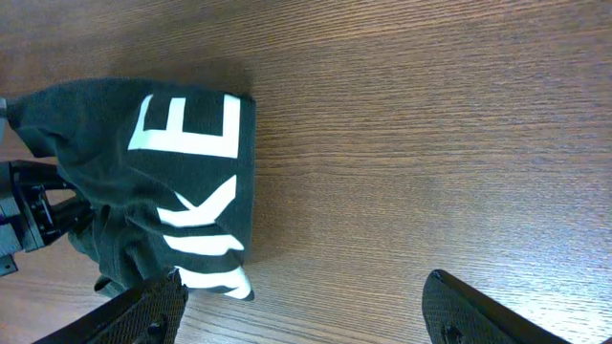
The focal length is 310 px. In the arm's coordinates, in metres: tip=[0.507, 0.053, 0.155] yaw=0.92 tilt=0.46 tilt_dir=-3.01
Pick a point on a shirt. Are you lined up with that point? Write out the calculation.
Shirt: at (163, 172)
Where the gripper would land: (371, 194)
Gap right in the image ≈ -0.136 m
Gap up in the image ≈ 0.020 m
Image right, in the arm's axes = (cos(yaw), sin(yaw)) = (cos(0.92), sin(0.92)) = (0.606, 0.796)
Image up, in the arm's axes = (-sin(yaw), cos(yaw)) = (-0.796, 0.606)
Move = gap right * image right + gap up * image up = -0.136 * (0.606, 0.796) + 0.020 * (-0.796, 0.606) = (-0.098, -0.096) m
New position = tip + move = (0.507, 0.053) + (-0.098, -0.096) = (0.409, -0.043) m
Length of the move = sqrt((-0.098)^2 + (-0.096)^2) = 0.137 m
Lined up (within 0.02 m)? 0.137 >= 0.02, so no
